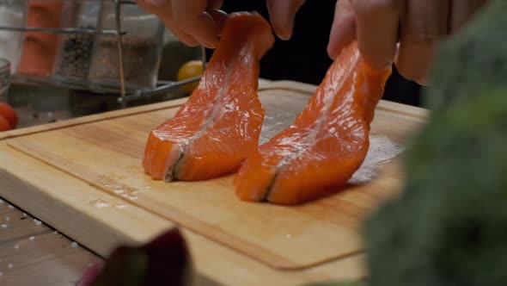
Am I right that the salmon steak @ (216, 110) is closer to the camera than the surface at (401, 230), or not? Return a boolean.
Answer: False
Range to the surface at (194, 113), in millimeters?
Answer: 710
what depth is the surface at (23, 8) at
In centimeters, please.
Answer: 101.3
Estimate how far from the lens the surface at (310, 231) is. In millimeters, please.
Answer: 571
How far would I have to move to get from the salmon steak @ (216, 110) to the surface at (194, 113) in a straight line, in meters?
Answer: 0.016
